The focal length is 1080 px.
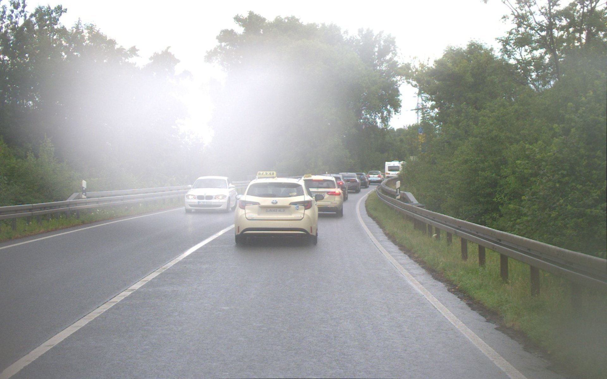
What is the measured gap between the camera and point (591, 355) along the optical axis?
8.67 meters

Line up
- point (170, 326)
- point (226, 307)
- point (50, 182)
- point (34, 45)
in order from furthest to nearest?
point (34, 45)
point (50, 182)
point (226, 307)
point (170, 326)

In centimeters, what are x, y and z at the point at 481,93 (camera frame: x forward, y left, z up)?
(4935, -820, 418)

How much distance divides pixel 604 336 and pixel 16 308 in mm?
6666

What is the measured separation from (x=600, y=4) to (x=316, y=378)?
1240 inches

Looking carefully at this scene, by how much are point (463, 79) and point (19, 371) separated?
40611 mm

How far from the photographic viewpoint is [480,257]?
18972 mm

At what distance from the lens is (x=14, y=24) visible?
50.1m

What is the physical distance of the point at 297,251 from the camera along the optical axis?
21.5m

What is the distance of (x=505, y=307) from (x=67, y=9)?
4963 cm

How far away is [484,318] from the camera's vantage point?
38.3 ft

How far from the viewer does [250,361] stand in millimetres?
8826

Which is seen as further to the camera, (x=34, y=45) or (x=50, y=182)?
(x=34, y=45)

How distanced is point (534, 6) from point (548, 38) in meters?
1.78

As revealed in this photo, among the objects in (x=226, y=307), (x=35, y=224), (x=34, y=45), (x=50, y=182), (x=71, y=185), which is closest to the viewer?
(x=226, y=307)

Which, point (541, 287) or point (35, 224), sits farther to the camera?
point (35, 224)

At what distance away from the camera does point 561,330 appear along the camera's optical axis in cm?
984

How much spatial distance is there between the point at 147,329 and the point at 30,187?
2171cm

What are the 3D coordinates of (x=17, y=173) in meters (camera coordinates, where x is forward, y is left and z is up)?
(33.30, 8.72, 0.36)

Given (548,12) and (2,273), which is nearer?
(2,273)

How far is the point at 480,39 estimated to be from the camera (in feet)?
186

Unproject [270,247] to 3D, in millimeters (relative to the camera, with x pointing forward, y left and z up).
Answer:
(22376, 643, -1277)

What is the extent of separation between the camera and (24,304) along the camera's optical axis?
12.6 m
